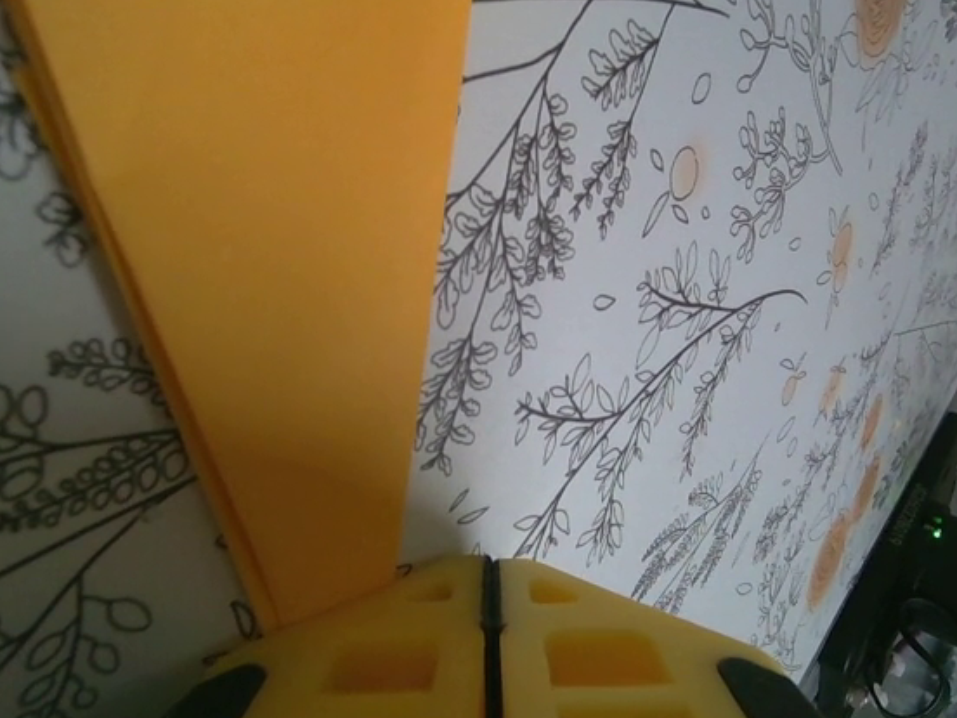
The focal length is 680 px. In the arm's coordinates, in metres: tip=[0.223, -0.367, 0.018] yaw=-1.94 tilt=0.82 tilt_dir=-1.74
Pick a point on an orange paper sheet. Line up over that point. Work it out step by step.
Orange paper sheet: at (247, 85)
Where the gripper would land: (472, 579)
Gap right in the picture ≈ -0.028 m
Gap up in the picture ≈ 0.065 m
Picture right, in the arm's axes = (cos(yaw), sin(yaw)) = (cos(-1.94), sin(-1.94)) = (-0.361, -0.933)
Picture up, in the arm's axes = (-sin(yaw), cos(yaw)) = (0.933, -0.361)
Move = gap right × picture right + gap up × picture up = -0.028 × (-0.361, -0.933) + 0.065 × (0.933, -0.361) = (0.071, 0.003) m
Target = tip + move = (0.223, -0.367) + (0.071, 0.003) = (0.294, -0.364) m
Length of the move = √(0.071² + 0.003²) = 0.071 m
Already lined up (within 0.02 m)? 0.071 ≥ 0.02, so no
